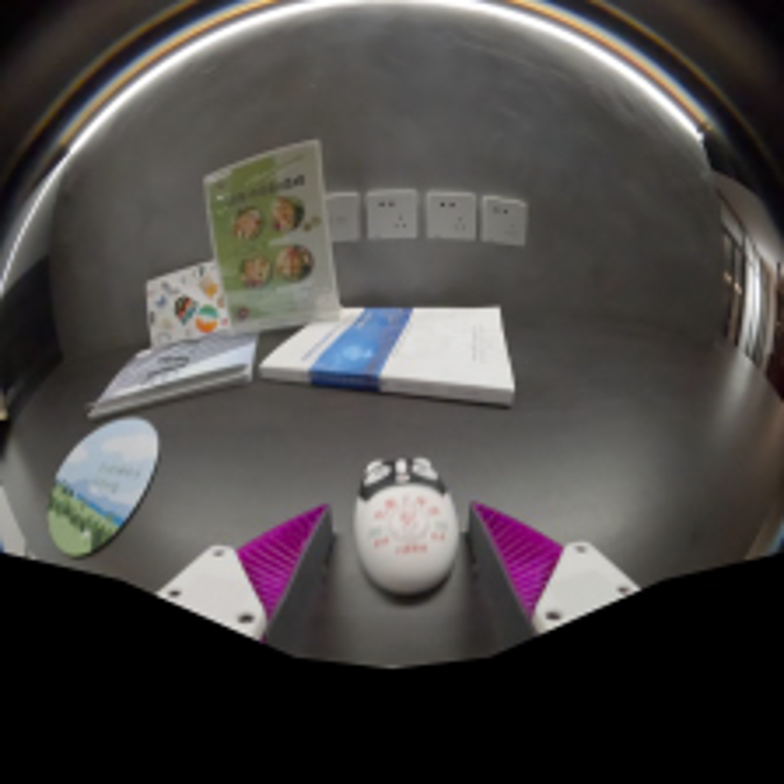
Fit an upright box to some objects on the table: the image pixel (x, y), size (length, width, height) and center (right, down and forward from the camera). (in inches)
white egg-shaped timer: [404, 519]; [3.5, 2.2, 1.4]; [0.3, 3.1, 6.8] in

